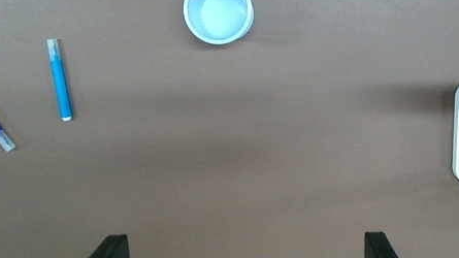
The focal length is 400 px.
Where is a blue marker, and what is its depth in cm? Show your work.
Position in the image: (55, 52)
Endpoints: (52, 39), (67, 120)
Span in pixels = √((67 − 52)² + (120 − 39)²) = 82 px
Physical span ≈ 13.0 cm
Depth = focal length × physical span ÷ span in pixels = 400 × 13.0 ÷ 82 = 63.4 cm
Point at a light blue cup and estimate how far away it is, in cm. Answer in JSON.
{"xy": [217, 0], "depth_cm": 60.1}
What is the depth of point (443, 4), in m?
0.604
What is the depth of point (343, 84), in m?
0.630
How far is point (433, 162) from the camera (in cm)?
64.6
